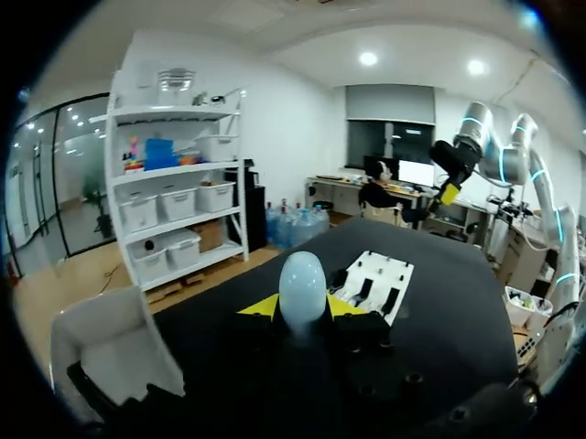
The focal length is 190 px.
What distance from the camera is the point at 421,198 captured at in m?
2.006

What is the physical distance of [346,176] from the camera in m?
3.018

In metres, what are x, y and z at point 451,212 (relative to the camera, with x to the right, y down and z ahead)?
(1.998, -0.142, 2.000)

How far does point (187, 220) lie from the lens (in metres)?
1.306

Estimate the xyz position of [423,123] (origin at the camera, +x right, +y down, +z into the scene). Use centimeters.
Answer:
(186.2, -153.8, 222.7)

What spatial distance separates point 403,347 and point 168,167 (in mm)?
1587

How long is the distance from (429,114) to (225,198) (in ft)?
9.922

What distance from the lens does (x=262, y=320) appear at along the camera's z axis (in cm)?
7.8

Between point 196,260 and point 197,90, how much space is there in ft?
5.460

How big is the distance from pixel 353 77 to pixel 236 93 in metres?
1.849

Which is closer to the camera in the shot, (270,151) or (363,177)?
(270,151)

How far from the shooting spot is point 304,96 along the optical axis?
8.155 feet

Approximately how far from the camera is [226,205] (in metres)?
1.587

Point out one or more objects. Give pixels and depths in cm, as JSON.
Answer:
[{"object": "case", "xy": [302, 285], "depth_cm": 9.2}]

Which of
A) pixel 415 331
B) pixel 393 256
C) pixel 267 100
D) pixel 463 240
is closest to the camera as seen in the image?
pixel 415 331

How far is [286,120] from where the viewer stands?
7.770 feet

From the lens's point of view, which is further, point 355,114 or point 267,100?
point 355,114

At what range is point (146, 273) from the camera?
3.613 ft
